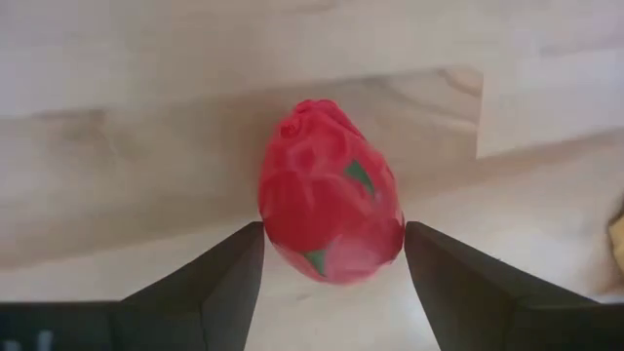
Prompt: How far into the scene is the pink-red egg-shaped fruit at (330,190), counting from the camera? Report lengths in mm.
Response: 95 mm.

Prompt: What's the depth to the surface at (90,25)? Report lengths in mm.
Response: 93 mm.

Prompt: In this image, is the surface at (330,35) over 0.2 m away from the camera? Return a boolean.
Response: False

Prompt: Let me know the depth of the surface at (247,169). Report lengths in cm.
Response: 12.3 cm.

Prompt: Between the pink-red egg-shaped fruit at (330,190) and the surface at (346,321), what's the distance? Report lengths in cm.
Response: 10.2 cm.

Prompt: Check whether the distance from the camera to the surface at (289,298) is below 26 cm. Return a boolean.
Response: True

